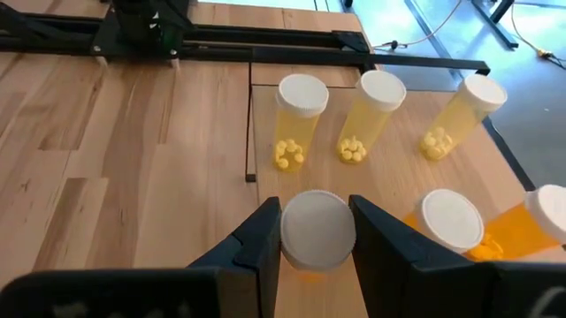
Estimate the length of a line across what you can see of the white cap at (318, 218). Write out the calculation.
Physical span ≈ 2.6 cm
Edge pixels: (318, 190), (318, 270)
Apparent span = 270 - 190 = 80 px
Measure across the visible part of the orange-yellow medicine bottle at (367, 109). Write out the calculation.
Physical span ≈ 6.5 cm
Edge pixels: (338, 155), (391, 74)
Apparent span = √((391 - 338)² + (155 - 74)²) = 97 px
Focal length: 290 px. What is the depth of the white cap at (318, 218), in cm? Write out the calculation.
Depth = focal length × physical span / apparent span = 290 × 2.6 / 80 = 9.4 cm
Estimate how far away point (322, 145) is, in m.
0.21
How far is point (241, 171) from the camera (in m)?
0.36
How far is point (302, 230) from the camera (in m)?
0.09
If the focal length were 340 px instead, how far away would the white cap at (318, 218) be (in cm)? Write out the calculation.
Depth = focal length × physical span / apparent span = 340 × 2.6 / 80 = 11.1 cm
